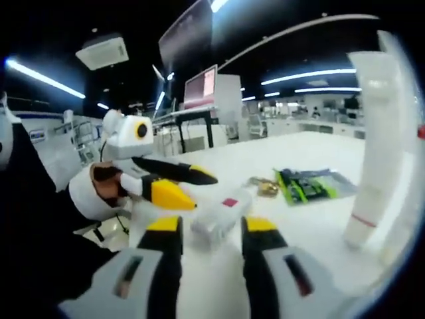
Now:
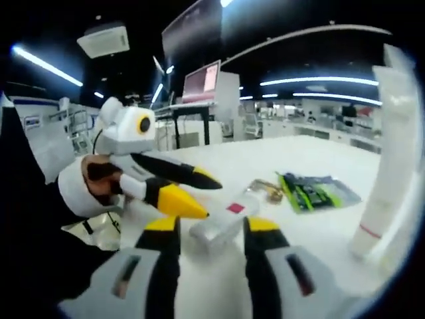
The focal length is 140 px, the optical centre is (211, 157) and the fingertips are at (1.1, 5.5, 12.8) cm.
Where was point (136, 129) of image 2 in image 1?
[134, 135]
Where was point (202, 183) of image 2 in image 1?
[198, 179]
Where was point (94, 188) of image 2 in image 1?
[103, 192]
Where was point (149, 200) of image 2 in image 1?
[146, 195]
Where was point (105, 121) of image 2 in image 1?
[108, 130]
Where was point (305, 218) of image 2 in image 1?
[299, 210]
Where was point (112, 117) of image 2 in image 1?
[113, 127]
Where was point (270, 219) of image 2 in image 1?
[268, 219]
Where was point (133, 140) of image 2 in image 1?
[133, 145]
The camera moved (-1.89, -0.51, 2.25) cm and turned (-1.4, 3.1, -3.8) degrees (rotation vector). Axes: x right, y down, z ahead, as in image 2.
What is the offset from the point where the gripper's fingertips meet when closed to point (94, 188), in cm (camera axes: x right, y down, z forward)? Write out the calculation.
In image 1: (103, 192)
Lens distortion: too large to triangulate
Depth by eye ≈ 14.7 cm
Right of the camera ≈ -17.2 cm
Down from the camera ≈ 4.5 cm
Offset = (right, down, depth) - fingertips = (-17.2, 4.5, 14.7) - (1.1, 5.5, 12.8) = (-18.3, -1.0, 1.9) cm
Between the fingers? no
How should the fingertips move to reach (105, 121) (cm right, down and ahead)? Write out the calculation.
In image 1: (108, 130)
Lens distortion: too large to triangulate
Depth by eye ≈ 15.1 cm
Right of the camera ≈ -15.0 cm
Down from the camera ≈ -5.1 cm
Offset = (right, down, depth) - fingertips = (-15.0, -5.1, 15.1) - (1.1, 5.5, 12.8) = (-16.1, -10.6, 2.3) cm
Between the fingers? no
